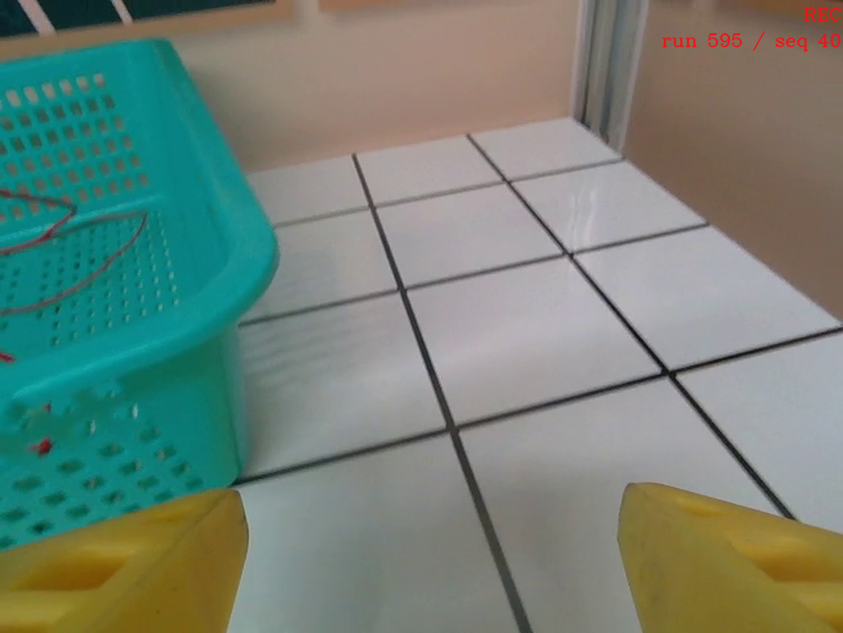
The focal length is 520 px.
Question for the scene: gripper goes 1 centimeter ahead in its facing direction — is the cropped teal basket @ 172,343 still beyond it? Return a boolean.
true
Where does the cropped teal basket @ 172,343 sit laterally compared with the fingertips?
left 5.7 centimeters
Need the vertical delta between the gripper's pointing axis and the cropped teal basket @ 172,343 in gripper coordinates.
up 1.7 centimeters
